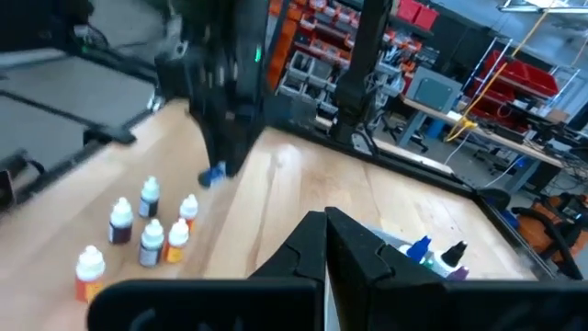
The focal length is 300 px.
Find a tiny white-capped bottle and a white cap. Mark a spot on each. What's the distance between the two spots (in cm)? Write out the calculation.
Tiny white-capped bottle: pixel (150, 192), depth ≈ 30.6 cm
White cap: pixel (180, 231), depth ≈ 27.2 cm
Gap in the image plane ≈ 5.5 cm
Depth gap = 30.6 − 27.2 = 3.4 cm
Total distance = √(gap in the image plane² + depth gap²) = √(5.5² + 3.4²) = 6.5 cm
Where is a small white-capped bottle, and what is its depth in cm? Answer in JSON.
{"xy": [152, 237], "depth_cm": 25.9}
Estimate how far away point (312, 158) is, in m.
0.592
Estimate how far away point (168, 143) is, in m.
0.455
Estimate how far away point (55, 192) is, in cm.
30.6
